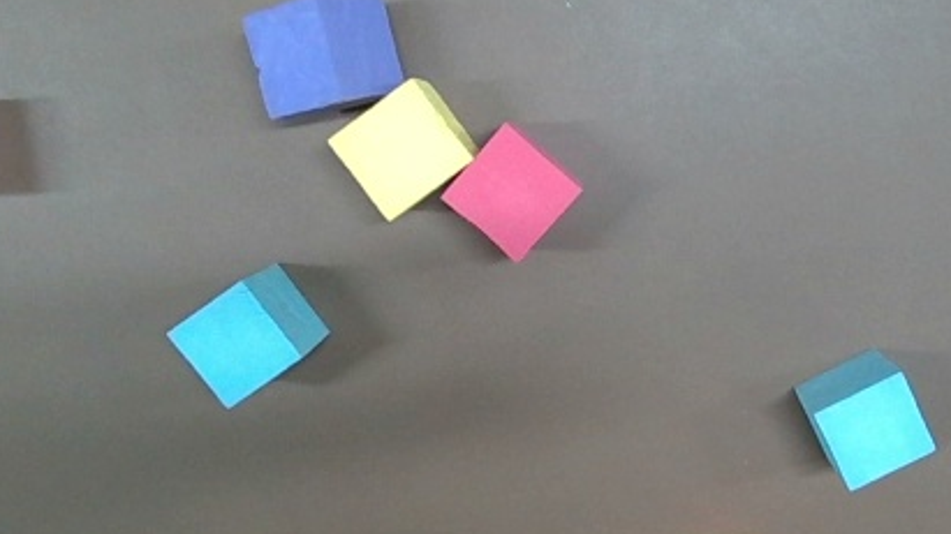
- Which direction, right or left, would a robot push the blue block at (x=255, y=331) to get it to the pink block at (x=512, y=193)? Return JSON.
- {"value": "right"}
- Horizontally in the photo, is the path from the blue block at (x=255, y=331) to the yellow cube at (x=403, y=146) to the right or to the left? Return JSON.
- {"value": "right"}
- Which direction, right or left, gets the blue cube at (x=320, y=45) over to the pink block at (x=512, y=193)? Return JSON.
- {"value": "right"}
